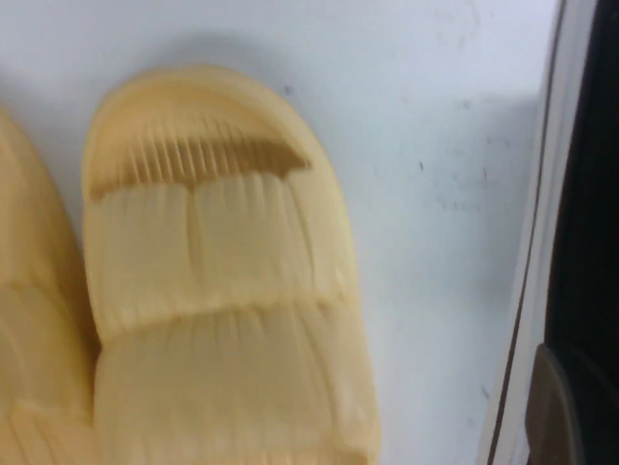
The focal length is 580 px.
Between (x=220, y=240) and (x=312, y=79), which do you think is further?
(x=312, y=79)

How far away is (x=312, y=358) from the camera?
7.95 inches

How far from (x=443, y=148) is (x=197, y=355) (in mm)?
140

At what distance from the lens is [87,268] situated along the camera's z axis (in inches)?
8.70

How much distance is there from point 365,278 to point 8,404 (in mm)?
142

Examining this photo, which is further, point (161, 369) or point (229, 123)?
point (229, 123)

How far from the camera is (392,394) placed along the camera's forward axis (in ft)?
0.84

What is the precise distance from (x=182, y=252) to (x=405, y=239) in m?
0.10

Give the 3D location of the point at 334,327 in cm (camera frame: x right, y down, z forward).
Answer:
(0.9, 3.5, 21.3)

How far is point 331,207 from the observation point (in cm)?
23.6

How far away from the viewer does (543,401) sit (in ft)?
0.30

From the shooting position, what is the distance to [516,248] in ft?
0.84

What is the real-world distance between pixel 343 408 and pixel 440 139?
127mm

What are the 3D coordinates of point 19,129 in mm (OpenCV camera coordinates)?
(-122, -43, 257)

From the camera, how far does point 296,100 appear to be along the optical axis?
0.857ft

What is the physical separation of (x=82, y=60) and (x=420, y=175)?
0.512ft

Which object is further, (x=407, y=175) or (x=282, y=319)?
(x=407, y=175)

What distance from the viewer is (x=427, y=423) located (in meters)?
0.25

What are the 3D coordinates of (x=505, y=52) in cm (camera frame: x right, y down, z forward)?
(8.9, -8.1, 25.9)

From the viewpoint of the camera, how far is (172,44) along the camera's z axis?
0.26 m

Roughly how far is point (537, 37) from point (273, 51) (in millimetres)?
119
